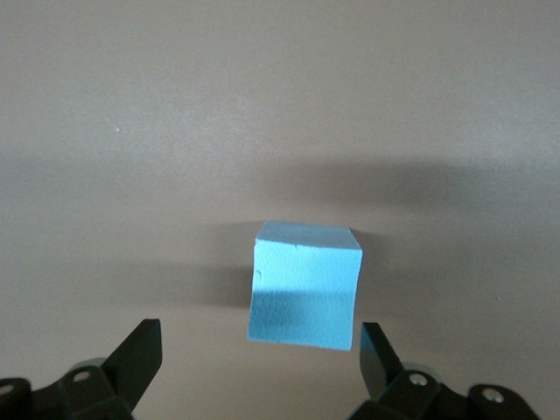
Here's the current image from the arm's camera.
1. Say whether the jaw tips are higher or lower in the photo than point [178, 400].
higher
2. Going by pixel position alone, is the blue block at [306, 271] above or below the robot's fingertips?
above
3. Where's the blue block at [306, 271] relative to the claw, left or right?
right
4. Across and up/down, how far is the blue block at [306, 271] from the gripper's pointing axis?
right by 2.3 cm, up by 3.0 cm
